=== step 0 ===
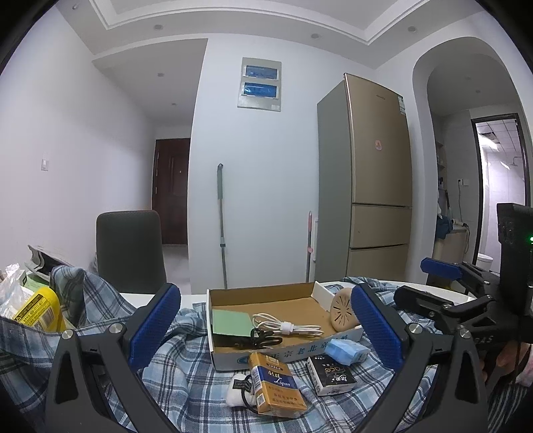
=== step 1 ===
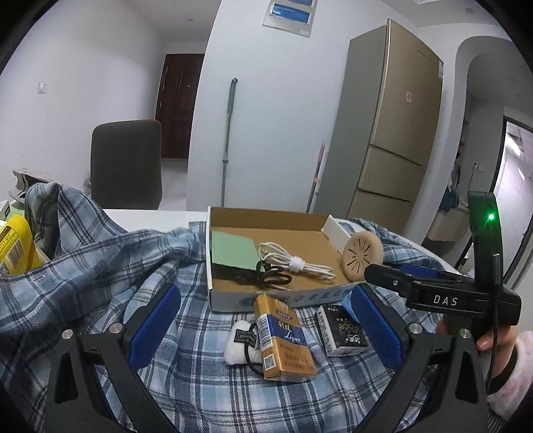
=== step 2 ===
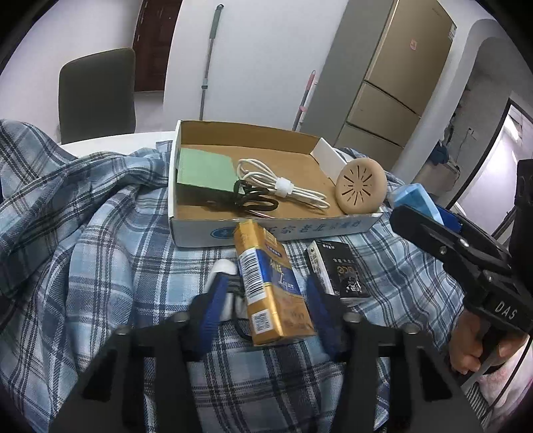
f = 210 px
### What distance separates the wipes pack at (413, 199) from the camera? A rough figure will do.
The range from the camera to the wipes pack at (413, 199) is 0.1 m.

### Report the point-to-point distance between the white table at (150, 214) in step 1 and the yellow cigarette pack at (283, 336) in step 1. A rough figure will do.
The 3D distance between the white table at (150, 214) in step 1 and the yellow cigarette pack at (283, 336) in step 1 comes to 0.3 m.

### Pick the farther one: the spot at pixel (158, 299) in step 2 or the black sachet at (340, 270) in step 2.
Comparing how far the spot at pixel (158, 299) in step 2 and the black sachet at (340, 270) in step 2 are from the camera, the farther is the black sachet at (340, 270) in step 2.

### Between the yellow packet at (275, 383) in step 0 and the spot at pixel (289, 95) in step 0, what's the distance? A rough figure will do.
The Euclidean distance from the yellow packet at (275, 383) in step 0 to the spot at pixel (289, 95) in step 0 measures 1.7 m.

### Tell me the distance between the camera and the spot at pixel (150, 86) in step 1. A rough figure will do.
The spot at pixel (150, 86) in step 1 lies at roughly 2.5 m from the camera.

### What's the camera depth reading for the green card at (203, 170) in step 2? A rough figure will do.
Judging by eye, the green card at (203, 170) in step 2 is 0.2 m from the camera.

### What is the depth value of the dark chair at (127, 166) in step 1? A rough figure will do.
The distance from the camera to the dark chair at (127, 166) in step 1 is 0.8 m.

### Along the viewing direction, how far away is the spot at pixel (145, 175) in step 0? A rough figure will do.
Seen from the camera, the spot at pixel (145, 175) in step 0 lies at a depth of 3.3 m.

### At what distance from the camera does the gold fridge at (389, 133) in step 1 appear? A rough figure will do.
The gold fridge at (389, 133) in step 1 has a depth from the camera of 0.9 m.

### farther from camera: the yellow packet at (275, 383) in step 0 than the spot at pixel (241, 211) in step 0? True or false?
False

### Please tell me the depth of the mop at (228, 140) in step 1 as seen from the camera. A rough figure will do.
Along the camera's viewing axis, the mop at (228, 140) in step 1 is 1.2 m out.

